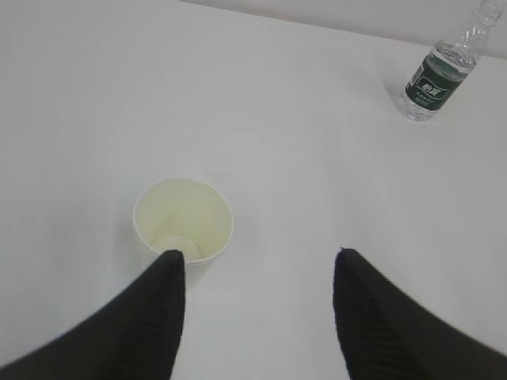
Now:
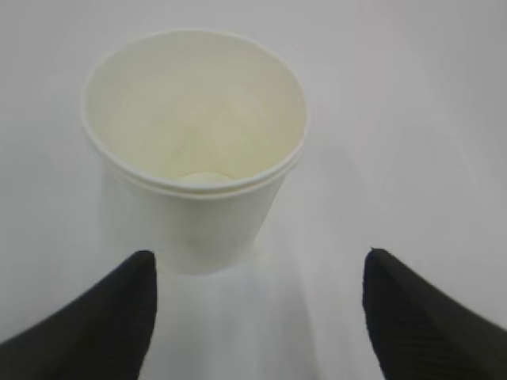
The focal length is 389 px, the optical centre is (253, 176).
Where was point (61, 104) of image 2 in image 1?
[90, 181]
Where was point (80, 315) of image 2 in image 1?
on the gripper
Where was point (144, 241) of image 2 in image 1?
[138, 272]
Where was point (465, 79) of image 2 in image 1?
[336, 183]
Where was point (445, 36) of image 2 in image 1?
[331, 151]
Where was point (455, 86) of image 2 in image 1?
[329, 188]
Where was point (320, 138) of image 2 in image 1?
[244, 216]
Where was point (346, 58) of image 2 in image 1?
[268, 162]
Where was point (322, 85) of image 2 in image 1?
[250, 180]
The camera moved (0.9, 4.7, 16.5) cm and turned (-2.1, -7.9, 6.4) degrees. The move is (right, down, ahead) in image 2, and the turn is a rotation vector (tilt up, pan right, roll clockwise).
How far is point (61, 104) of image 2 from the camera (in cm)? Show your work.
Same point in image 1: (90, 181)
Lens distortion: small
With the camera's turn undone = (90, 181) rotated by (2.1, 7.9, -6.4) degrees = (151, 181)
Parallax in x = 151 - 61 = 90 px
Pixels from centre = 151 - 253 = -102 px
Depth = (focal length · move right - pixels from centre · move ahead) / parallax = (389 · 0.9 - (-102) · 16.5) / 90 = (350.1 - (-1683)) / 90 = 2033.1 / 90 = 22.6 cm
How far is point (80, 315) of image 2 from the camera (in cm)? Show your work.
Same point in image 1: it moves with the camera, so can't triangulate
Depth ≈ 8.2 cm
